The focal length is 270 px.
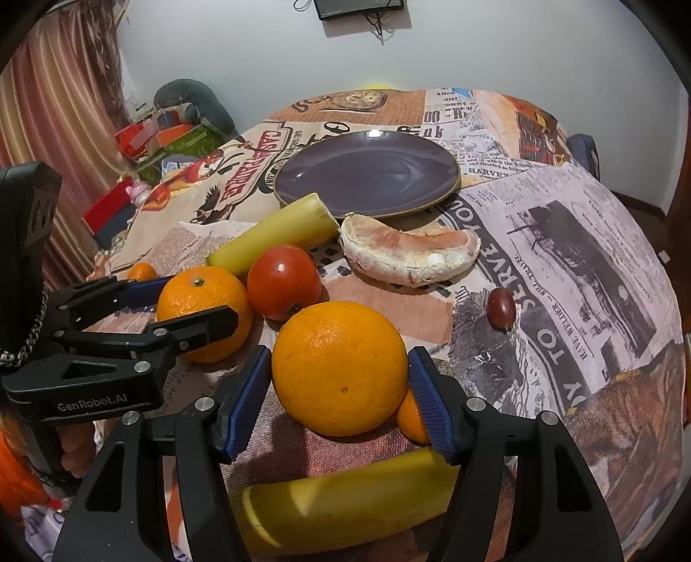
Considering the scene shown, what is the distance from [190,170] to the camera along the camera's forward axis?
1.237 feet

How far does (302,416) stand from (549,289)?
18.1 centimetres

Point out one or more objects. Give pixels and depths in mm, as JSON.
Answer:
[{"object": "peeled pomelo segment", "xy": [408, 253], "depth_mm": 171}]

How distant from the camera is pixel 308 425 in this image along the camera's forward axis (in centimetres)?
11.0

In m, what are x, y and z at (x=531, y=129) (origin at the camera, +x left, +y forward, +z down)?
(-0.331, 0.306, -0.269)

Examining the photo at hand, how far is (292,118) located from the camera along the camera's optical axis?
482 mm

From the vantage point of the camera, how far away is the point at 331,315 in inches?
4.43

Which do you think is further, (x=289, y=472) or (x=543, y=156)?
(x=543, y=156)

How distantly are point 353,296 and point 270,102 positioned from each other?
1.507 meters

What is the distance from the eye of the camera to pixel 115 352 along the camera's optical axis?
0.269 ft

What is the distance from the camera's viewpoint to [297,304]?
15.6 centimetres

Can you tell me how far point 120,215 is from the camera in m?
0.761

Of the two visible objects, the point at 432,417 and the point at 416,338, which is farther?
the point at 416,338

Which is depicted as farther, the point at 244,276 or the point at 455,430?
the point at 244,276

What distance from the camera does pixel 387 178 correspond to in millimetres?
259

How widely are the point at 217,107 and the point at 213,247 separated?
1.488 metres

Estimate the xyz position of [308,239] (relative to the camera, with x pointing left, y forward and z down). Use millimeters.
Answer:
(20, 181, -32)

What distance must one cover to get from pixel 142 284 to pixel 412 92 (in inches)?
24.80
